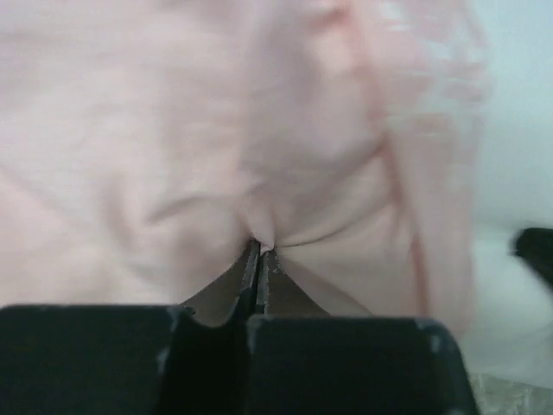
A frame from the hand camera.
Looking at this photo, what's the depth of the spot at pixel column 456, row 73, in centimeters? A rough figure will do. approx. 15cm
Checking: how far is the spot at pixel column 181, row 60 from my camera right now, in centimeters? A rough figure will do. approx. 15cm
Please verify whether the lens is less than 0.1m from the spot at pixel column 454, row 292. no
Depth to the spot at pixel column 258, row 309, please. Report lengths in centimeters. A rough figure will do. approx. 8cm
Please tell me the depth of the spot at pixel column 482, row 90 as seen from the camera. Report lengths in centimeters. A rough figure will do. approx. 15cm
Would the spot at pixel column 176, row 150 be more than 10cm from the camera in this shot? yes
